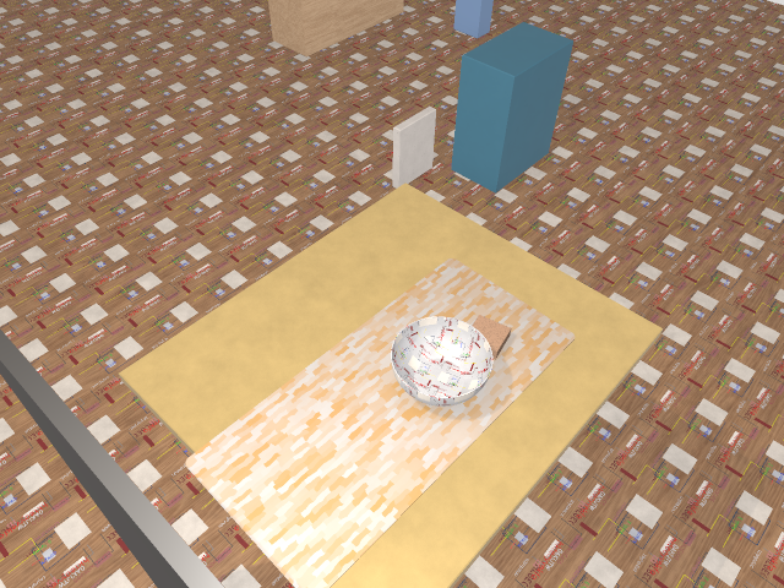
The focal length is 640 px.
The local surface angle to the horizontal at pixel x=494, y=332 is 0 degrees.
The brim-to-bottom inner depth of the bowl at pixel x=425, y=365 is 7 cm.
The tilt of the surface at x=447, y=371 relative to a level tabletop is 0 degrees.
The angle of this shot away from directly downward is 43 degrees.
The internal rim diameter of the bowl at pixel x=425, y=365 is 17 cm.
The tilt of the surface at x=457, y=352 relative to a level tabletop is 42 degrees.
